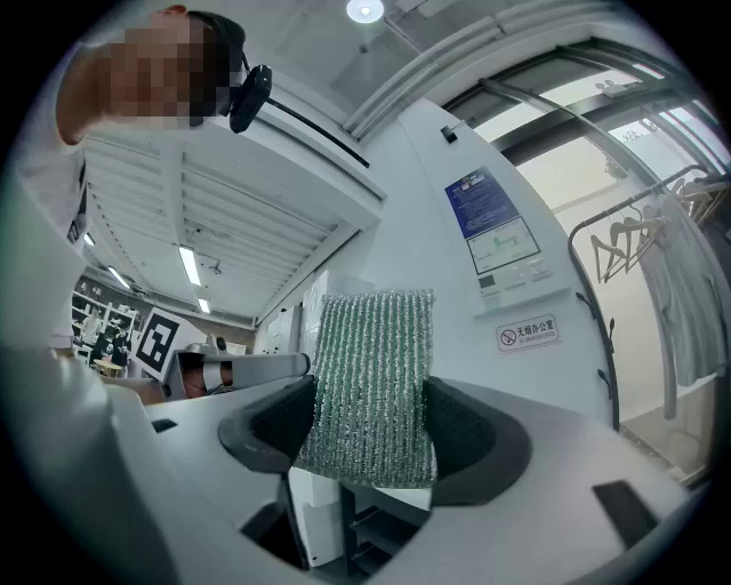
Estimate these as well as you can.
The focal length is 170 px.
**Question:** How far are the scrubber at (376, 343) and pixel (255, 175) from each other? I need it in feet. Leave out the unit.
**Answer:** 6.3

